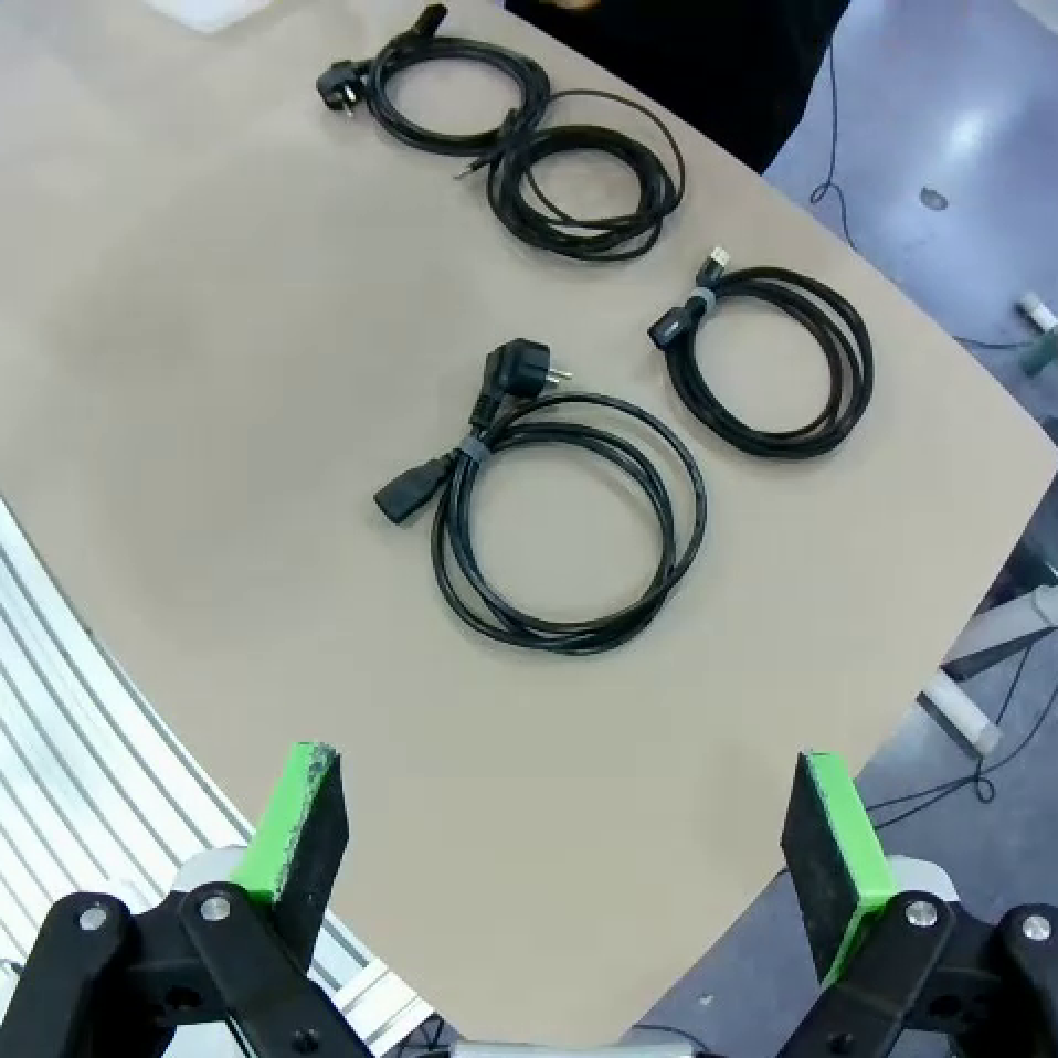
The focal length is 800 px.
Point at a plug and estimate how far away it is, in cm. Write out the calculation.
Pixel: (414, 487)
Endpoints: (382, 512), (452, 458)
Size in pixels = sqrt((452 - 382)^2 + (512 - 458)^2) = 88 px
Real size: about 5.5 cm
Depth = focal length * real size / size in pixels = 800 * 5.5 / 88 = 50.0 cm
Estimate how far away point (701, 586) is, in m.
0.493
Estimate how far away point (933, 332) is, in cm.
56.6
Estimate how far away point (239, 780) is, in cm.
44.0
